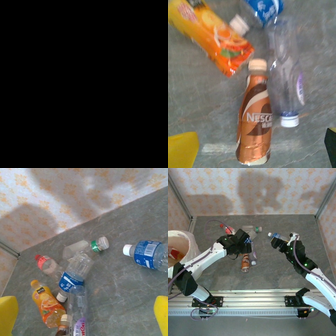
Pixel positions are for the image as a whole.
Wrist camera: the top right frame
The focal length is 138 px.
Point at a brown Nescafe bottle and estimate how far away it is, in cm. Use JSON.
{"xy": [254, 122], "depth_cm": 20.2}
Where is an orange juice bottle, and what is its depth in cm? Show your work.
Pixel: (212, 42)
Edge pixels: (197, 43), (220, 18)
Span in pixels = sqrt((220 - 197)^2 + (43 - 18)^2) = 34 px
Physical span ≈ 5.0 cm
Distance = focal length * physical span / span in pixels = 138 * 5.0 / 34 = 20.3 cm
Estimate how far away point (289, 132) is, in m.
0.273
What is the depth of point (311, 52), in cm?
27.9
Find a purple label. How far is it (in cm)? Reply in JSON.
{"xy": [300, 89], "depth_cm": 21.9}
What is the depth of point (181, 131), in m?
0.240
